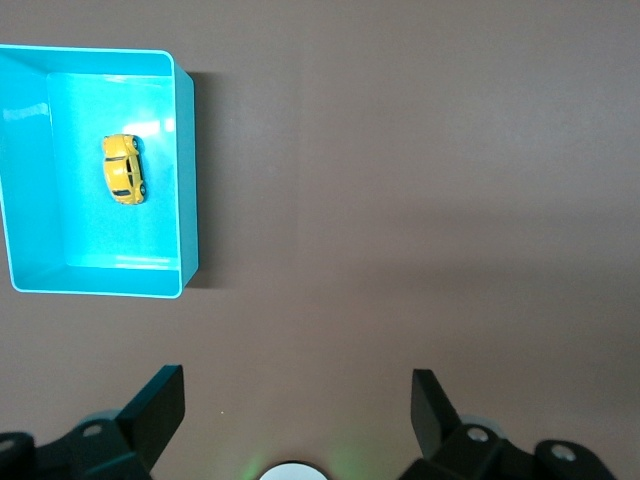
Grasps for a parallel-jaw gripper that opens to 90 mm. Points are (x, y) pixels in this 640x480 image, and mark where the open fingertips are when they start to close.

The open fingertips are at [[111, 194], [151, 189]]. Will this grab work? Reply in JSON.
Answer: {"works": true}

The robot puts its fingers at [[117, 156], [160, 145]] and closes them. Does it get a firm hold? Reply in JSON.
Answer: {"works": false, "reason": "finger_hits_object"}

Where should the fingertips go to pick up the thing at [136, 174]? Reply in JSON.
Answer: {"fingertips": [[100, 175], [155, 165]]}

